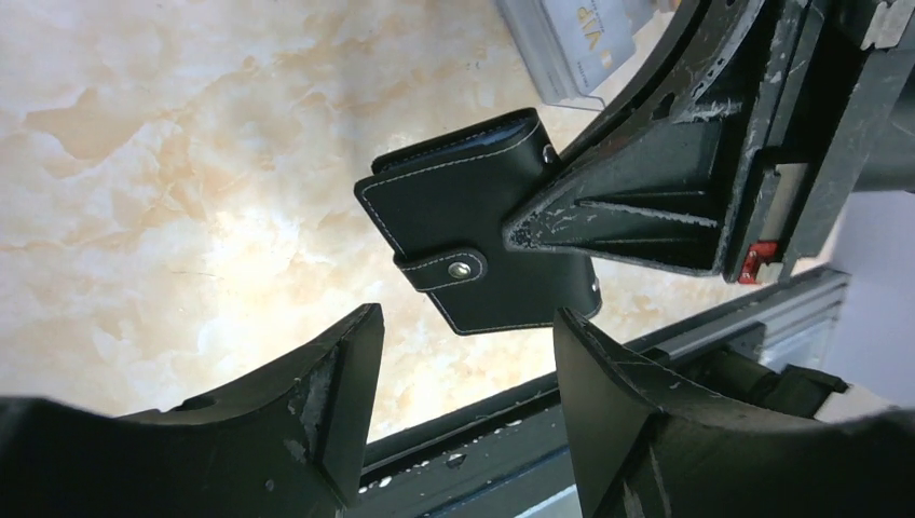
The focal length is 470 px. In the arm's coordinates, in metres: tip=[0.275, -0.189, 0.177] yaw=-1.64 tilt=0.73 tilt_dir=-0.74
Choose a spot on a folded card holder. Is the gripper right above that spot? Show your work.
Folded card holder: pixel (464, 232)
Where the gripper would land: (333, 216)
Gap right in the image: about 0.024 m
Gap up in the image: about 0.015 m (measured parallel to the ground, though from here the point appears below the landing spot)
Image right, in the arm's axes = (cos(yaw), sin(yaw)) = (cos(-1.64), sin(-1.64)) = (-0.069, -0.998)
Image up, in the arm's axes = (-sin(yaw), cos(yaw)) = (0.998, -0.069)
Move = gap right * image right + gap up * image up = 0.024 * (-0.069, -0.998) + 0.015 * (0.998, -0.069) = (0.013, -0.025) m
Goal = tip + move = (0.275, -0.189) + (0.013, -0.025) = (0.288, -0.214) m
Distance to move = sqrt(0.013^2 + (-0.025)^2) = 0.028 m
Lined up (within 0.02 m)? 0.028 >= 0.02, so no
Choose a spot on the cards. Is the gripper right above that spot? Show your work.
Cards: pixel (588, 32)
Where the gripper would land: (333, 216)
Gap right in the image: about 0.162 m
Gap up in the image: about 0.109 m
Image right, in the arm's axes = (cos(yaw), sin(yaw)) = (cos(-1.64), sin(-1.64)) = (-0.069, -0.998)
Image up, in the arm's axes = (-sin(yaw), cos(yaw)) = (0.998, -0.069)
Move = gap right * image right + gap up * image up = 0.162 * (-0.069, -0.998) + 0.109 * (0.998, -0.069) = (0.098, -0.169) m
Goal = tip + move = (0.275, -0.189) + (0.098, -0.169) = (0.373, -0.358) m
Distance to move = sqrt(0.098^2 + (-0.169)^2) = 0.195 m
Lined up (within 0.02 m)? 0.195 >= 0.02, so no
